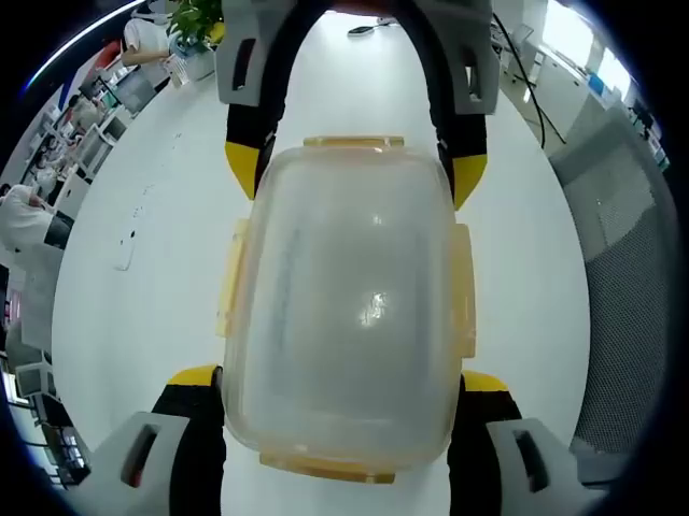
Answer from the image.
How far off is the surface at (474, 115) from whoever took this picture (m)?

0.07

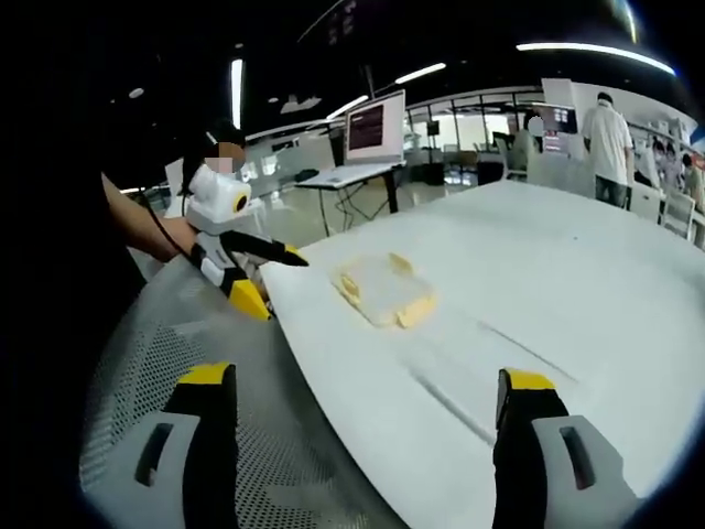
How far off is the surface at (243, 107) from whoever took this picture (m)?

3.60

